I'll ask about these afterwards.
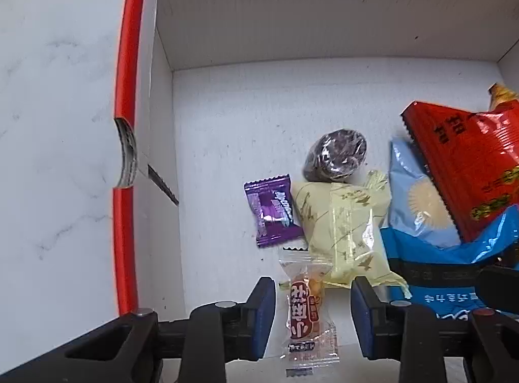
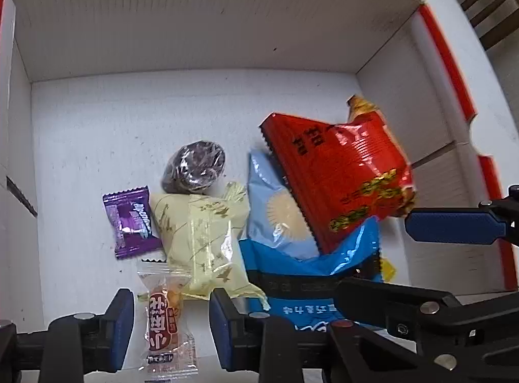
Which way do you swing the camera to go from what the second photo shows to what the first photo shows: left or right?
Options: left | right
left

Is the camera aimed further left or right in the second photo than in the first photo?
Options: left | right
right

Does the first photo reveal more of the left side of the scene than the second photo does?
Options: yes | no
yes

